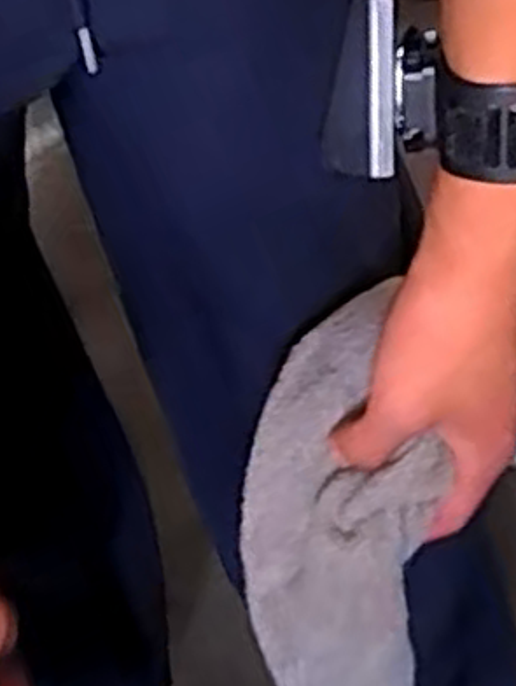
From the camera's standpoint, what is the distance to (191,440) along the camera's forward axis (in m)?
0.653

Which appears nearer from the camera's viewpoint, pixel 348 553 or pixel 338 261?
pixel 348 553

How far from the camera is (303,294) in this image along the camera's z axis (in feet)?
1.766

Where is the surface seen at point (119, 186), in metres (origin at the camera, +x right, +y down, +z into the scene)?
(-0.075, -0.085, 0.589)

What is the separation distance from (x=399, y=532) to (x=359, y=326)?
0.090 metres

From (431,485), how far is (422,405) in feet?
0.129

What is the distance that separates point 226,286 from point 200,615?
0.454 m

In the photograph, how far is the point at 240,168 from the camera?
521mm

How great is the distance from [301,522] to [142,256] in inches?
7.89

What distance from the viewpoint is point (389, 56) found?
37.9 cm

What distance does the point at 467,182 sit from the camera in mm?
375

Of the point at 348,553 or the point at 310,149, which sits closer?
the point at 348,553

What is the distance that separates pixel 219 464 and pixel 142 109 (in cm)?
21.3

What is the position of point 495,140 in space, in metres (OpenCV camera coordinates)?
(0.079, -0.067, 0.355)

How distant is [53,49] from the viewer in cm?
44.0

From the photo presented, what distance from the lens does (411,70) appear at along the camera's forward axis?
0.378 m

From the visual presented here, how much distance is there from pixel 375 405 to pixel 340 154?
99mm

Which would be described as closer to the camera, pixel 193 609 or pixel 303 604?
pixel 303 604

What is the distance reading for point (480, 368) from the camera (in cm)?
41.2

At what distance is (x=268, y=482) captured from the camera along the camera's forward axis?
488 mm

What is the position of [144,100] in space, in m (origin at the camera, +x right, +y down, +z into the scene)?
(-0.056, -0.118, 0.524)

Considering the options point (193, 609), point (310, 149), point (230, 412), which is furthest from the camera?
point (193, 609)

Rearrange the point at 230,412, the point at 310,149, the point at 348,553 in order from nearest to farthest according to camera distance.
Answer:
the point at 348,553 → the point at 310,149 → the point at 230,412
